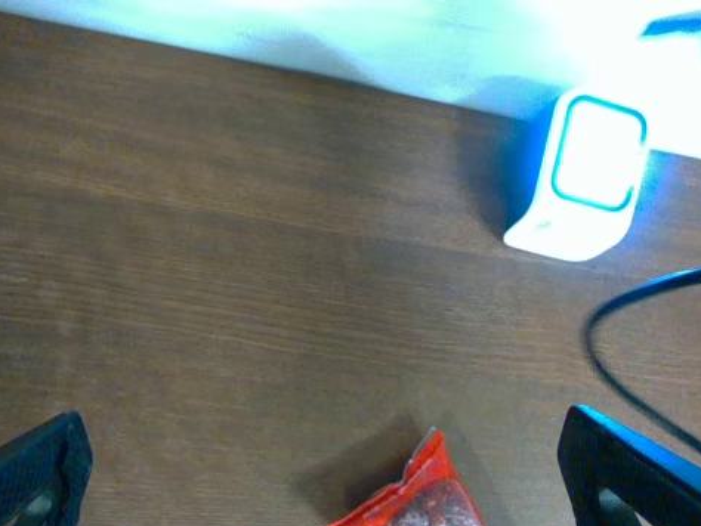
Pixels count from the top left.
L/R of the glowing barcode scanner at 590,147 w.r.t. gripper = right
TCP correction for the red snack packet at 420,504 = right: 0.064 m and down: 0.221 m
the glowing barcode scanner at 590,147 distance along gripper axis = 0.321 m
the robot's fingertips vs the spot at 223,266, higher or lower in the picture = lower
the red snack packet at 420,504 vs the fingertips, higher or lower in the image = lower
